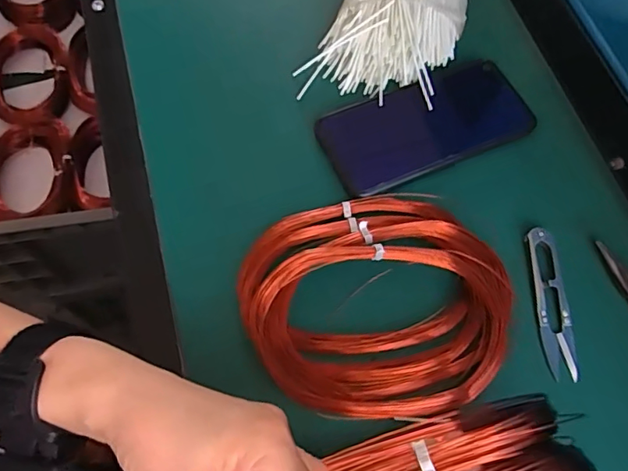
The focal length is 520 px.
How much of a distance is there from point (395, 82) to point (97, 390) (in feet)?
1.066

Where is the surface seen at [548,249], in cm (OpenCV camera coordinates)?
(16.6, 1.0, 37.5)

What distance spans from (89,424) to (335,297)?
171 millimetres

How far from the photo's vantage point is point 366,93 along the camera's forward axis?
0.431 meters

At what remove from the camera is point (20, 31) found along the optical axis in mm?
802

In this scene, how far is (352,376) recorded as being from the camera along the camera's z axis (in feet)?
1.095

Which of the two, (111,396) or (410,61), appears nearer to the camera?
(111,396)

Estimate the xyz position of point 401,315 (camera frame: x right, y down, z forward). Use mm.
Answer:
(59, 54, 355)

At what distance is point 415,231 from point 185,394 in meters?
0.190

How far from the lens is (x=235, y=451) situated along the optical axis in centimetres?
22.9

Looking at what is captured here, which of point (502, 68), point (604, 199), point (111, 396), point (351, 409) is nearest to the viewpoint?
point (111, 396)

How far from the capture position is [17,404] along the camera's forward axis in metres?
0.249

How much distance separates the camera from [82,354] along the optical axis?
0.847 feet

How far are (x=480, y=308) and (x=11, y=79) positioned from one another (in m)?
0.810

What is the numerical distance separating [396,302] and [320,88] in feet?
0.628

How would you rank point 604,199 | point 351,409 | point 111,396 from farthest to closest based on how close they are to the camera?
1. point 604,199
2. point 351,409
3. point 111,396

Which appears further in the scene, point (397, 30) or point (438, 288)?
point (397, 30)

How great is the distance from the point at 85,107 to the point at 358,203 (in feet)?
1.843

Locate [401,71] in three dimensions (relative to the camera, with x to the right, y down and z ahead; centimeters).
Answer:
(7.2, -13.6, 43.3)

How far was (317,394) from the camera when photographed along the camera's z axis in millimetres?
327

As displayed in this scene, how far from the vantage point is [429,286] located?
1.173 feet

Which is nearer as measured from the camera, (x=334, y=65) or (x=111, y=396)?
(x=111, y=396)

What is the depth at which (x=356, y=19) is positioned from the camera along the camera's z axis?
0.434m
